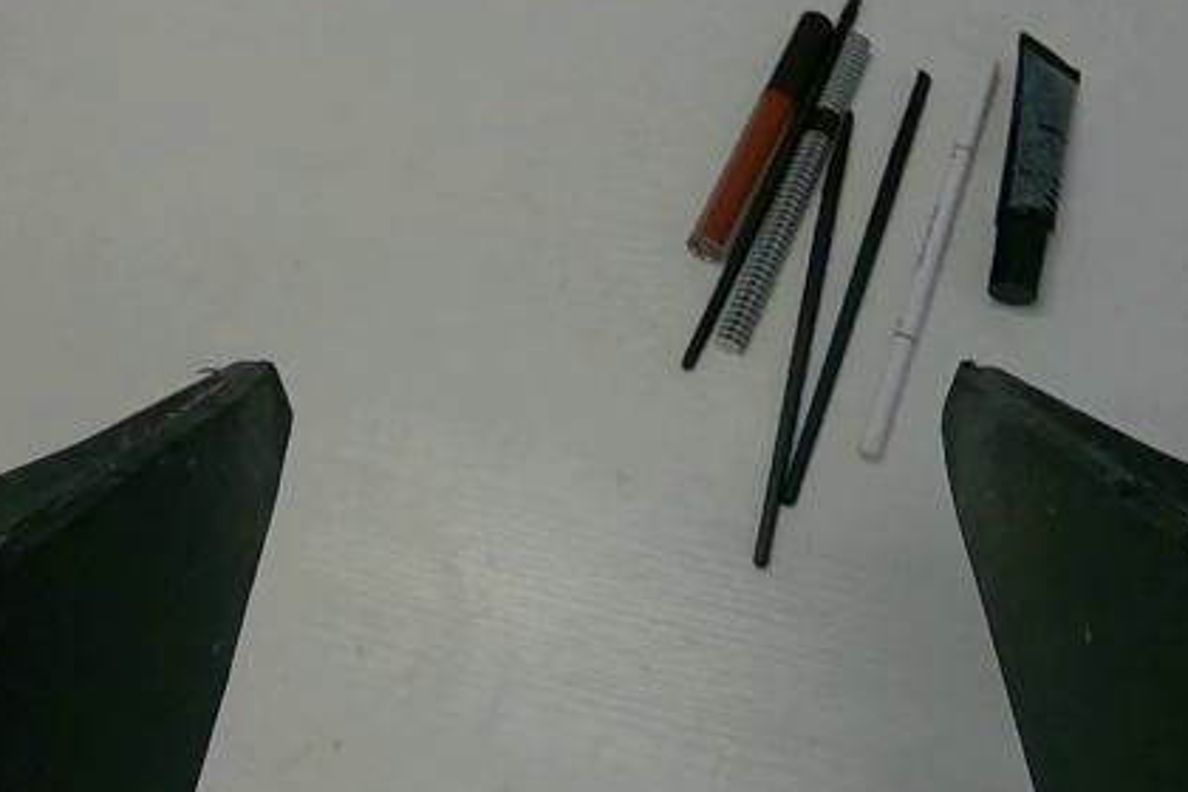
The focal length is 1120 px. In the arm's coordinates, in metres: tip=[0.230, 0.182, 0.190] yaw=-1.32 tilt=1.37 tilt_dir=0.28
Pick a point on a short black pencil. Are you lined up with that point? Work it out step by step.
Short black pencil: pixel (920, 83)
Spot straight below the gripper: (722, 638)
Offset right in the picture ≈ 0.077 m
Offset up in the picture ≈ 0.185 m
Picture right, in the arm's axes = (cos(yaw), sin(yaw)) = (cos(-1.32), sin(-1.32)) = (0.248, -0.969)
Picture up, in the arm's axes = (-sin(yaw), cos(yaw)) = (0.969, 0.248)
Move = offset right × picture right + offset up × picture up = 0.077 × (0.248, -0.969) + 0.185 × (0.969, 0.248) = (0.198, -0.029) m
Target = tip + move = (0.230, 0.182) + (0.198, -0.029) = (0.428, 0.153) m
Length of the move = √(0.198² + (-0.029)²) = 0.200 m
Lined up (within 0.02 m)? 0.200 ≥ 0.02, so no
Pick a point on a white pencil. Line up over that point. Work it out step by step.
White pencil: pixel (940, 224)
Spot straight below the gripper: (722, 638)
Offset right in the picture ≈ 0.077 m
Offset up in the picture ≈ 0.127 m
Picture right, in the arm's axes = (cos(yaw), sin(yaw)) = (cos(-1.32), sin(-1.32)) = (0.248, -0.969)
Picture up, in the arm's axes = (-sin(yaw), cos(yaw)) = (0.969, 0.248)
Move = offset right × picture right + offset up × picture up = 0.077 × (0.248, -0.969) + 0.127 × (0.969, 0.248) = (0.142, -0.043) m
Target = tip + move = (0.230, 0.182) + (0.142, -0.043) = (0.372, 0.139) m
Length of the move = √(0.142² + (-0.043)²) = 0.148 m
Lined up already (within 0.02 m)? 0.148 ≥ 0.02, so no
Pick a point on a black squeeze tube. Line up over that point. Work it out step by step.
Black squeeze tube: pixel (1042, 131)
Spot straight below the gripper: (722, 638)
Offset right in the picture ≈ 0.111 m
Offset up in the picture ≈ 0.152 m
Picture right, in the arm's axes = (cos(yaw), sin(yaw)) = (cos(-1.32), sin(-1.32)) = (0.248, -0.969)
Picture up, in the arm's axes = (-sin(yaw), cos(yaw)) = (0.969, 0.248)
Move = offset right × picture right + offset up × picture up = 0.111 × (0.248, -0.969) + 0.152 × (0.969, 0.248) = (0.175, -0.070) m
Target = tip + move = (0.230, 0.182) + (0.175, -0.070) = (0.405, 0.112) m
Length of the move = √(0.175² + (-0.070)²) = 0.188 m
Lined up already (within 0.02 m)? 0.188 ≥ 0.02, so no
